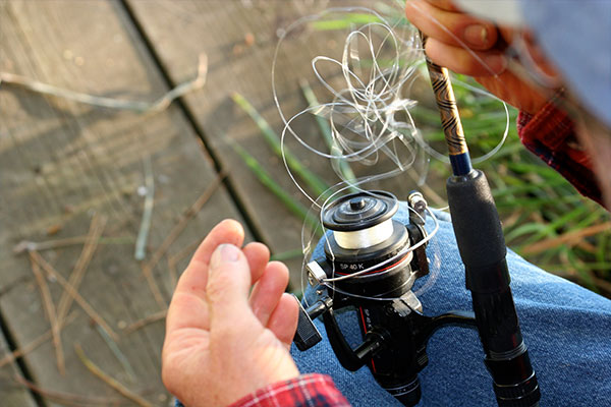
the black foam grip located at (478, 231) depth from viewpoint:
96.1 cm
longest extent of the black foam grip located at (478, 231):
11.4 cm
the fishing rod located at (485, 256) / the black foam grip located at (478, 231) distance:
2.6 cm
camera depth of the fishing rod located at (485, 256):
96.2 cm
